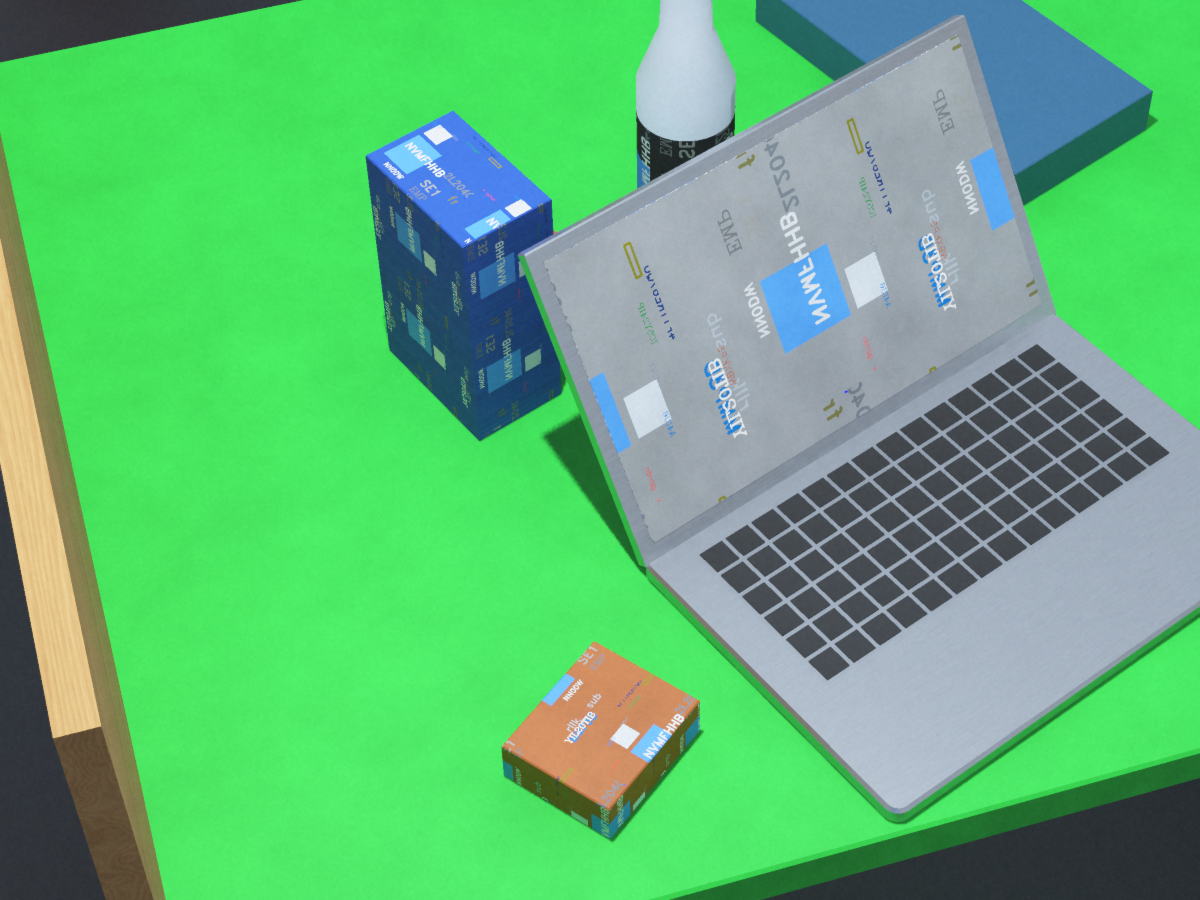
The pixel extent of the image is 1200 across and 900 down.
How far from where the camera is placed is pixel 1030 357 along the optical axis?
59.98 inches

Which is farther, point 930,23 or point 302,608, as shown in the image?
point 930,23

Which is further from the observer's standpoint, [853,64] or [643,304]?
[853,64]

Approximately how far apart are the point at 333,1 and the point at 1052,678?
2.434ft

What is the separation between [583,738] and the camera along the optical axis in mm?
1331

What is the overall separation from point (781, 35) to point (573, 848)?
66.1cm

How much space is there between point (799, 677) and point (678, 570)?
9.9cm

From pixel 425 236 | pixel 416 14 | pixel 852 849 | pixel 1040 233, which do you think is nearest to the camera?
pixel 852 849

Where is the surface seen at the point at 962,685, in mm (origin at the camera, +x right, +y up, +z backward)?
(197, -128, -1368)

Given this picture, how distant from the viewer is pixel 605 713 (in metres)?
1.34

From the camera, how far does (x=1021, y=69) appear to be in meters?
1.66

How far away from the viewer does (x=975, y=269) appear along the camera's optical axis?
59.53 inches

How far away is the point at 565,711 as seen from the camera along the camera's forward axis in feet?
4.40

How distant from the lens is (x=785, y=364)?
1.45m

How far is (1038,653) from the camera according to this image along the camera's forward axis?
54.37 inches

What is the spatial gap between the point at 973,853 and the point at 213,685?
1093mm

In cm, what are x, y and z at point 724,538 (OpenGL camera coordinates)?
(7.1, -5.1, -143.8)
